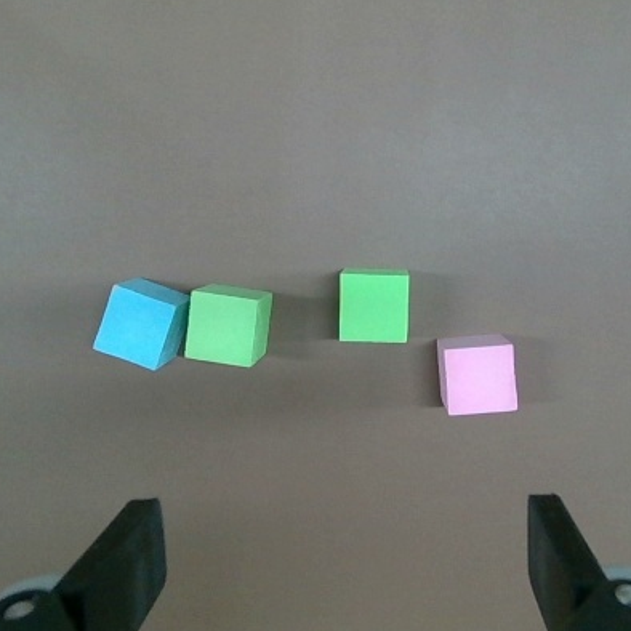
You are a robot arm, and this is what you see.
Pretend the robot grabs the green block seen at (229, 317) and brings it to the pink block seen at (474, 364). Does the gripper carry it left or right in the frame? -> Right.
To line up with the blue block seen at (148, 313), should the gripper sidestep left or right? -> Left.
